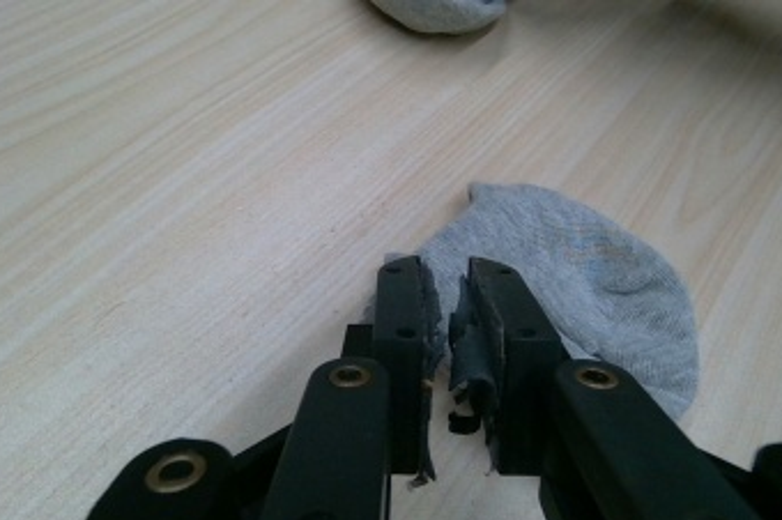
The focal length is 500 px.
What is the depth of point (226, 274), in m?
0.146
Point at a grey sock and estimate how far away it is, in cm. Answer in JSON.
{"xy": [608, 288], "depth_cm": 14.5}
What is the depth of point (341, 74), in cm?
19.7
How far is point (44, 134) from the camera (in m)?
0.164
